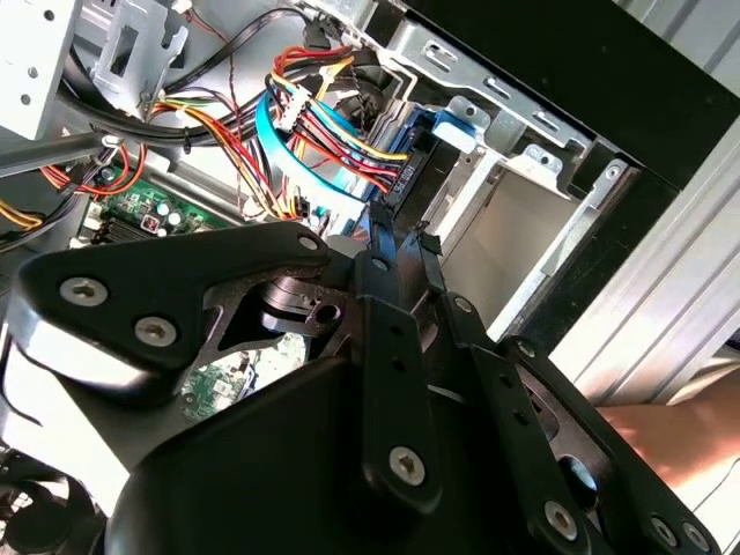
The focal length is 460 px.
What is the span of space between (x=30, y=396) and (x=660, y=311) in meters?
0.442

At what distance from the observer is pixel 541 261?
0.616 feet

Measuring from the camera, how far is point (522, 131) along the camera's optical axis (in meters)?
0.182

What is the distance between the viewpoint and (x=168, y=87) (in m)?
0.304

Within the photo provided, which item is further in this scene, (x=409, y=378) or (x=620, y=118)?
(x=620, y=118)

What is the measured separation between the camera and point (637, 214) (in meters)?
0.174

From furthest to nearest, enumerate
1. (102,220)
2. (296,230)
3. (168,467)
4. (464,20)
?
(102,220) > (464,20) > (296,230) > (168,467)

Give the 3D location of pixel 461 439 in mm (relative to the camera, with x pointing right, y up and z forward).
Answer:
(17, -30, 83)

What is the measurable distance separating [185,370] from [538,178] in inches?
6.90

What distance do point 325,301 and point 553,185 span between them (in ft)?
0.412

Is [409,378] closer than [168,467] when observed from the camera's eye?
No

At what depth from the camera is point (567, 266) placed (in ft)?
0.599

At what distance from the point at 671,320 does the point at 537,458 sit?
394mm

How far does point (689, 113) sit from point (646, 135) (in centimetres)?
1.6

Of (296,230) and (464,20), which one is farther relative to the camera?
(464,20)

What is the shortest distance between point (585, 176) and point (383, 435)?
5.84 inches

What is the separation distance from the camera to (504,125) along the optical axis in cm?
18.1

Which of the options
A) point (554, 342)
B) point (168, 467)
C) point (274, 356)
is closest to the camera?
point (168, 467)

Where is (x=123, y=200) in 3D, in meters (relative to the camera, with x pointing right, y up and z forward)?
(-0.174, 0.053, 0.322)

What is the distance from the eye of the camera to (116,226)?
12.70 inches

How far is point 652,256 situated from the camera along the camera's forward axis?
372 millimetres

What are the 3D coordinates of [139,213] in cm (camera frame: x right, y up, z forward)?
(-16.3, 4.4, 32.5)

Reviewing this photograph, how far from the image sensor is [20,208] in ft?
1.083
